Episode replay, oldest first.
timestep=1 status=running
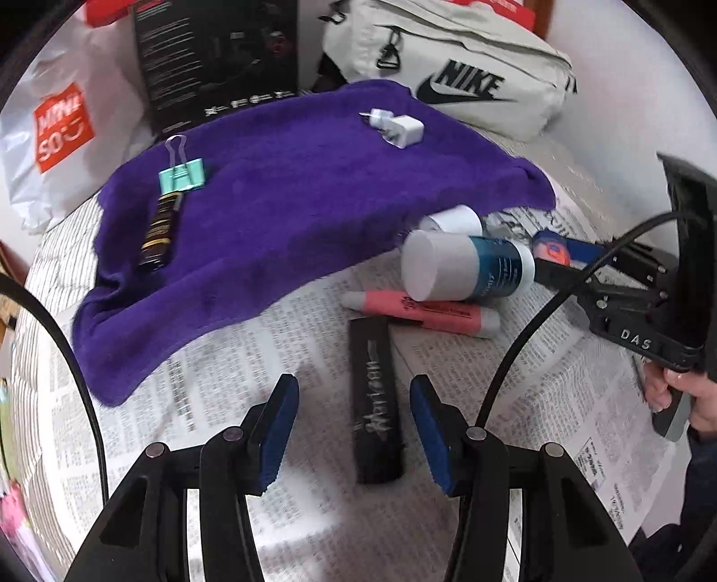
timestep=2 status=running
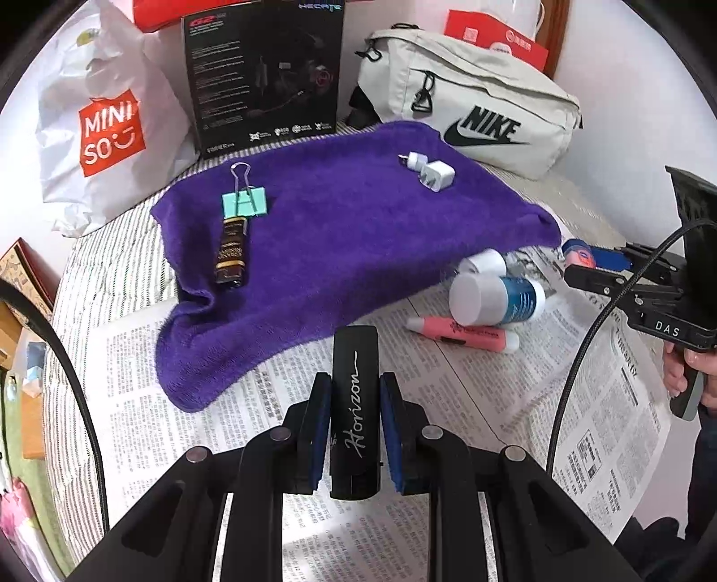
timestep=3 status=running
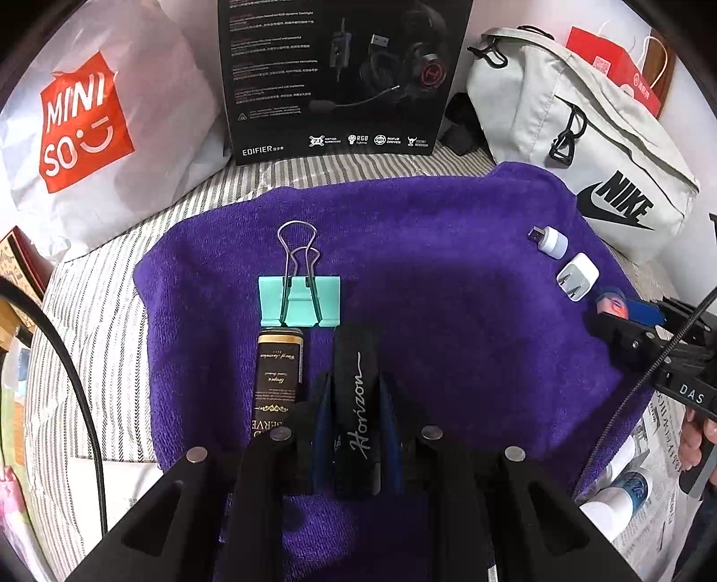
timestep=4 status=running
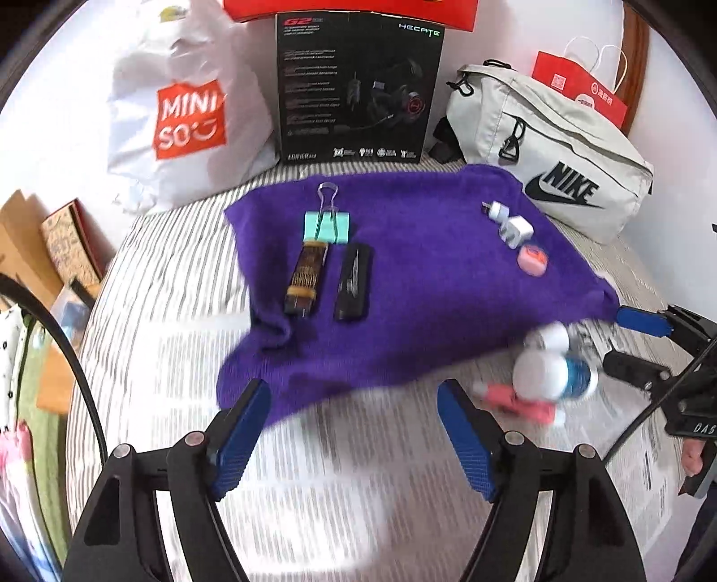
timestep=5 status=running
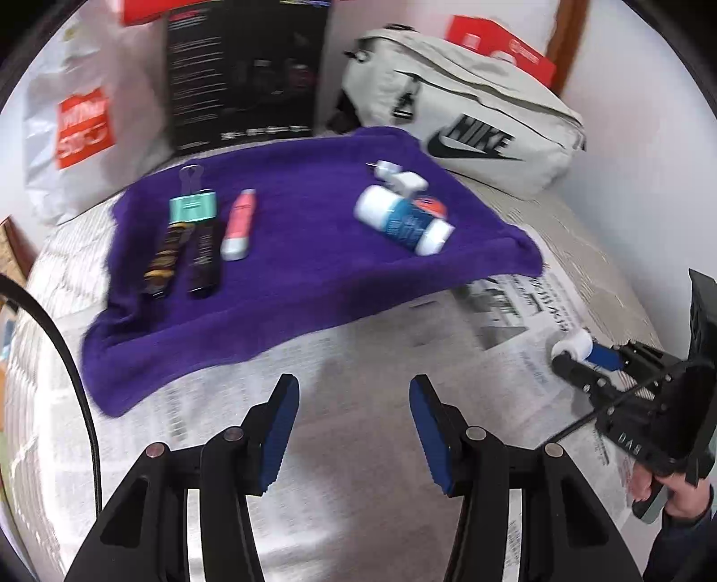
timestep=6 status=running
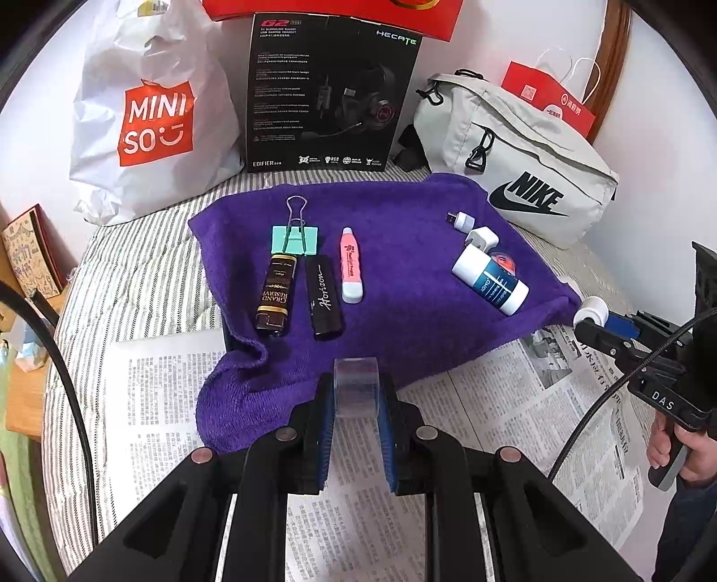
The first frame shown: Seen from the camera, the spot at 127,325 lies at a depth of 3.9 in.
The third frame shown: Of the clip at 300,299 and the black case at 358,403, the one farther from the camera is the clip.
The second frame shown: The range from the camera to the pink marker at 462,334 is 7.0 in.
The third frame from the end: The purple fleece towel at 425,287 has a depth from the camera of 8.9 in.
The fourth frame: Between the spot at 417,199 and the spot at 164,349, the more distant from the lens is the spot at 417,199.
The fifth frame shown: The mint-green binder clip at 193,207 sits 8.1 in from the camera.
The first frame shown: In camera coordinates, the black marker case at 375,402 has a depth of 4.5 in.
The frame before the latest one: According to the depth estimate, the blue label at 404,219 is 8.0 in from the camera.
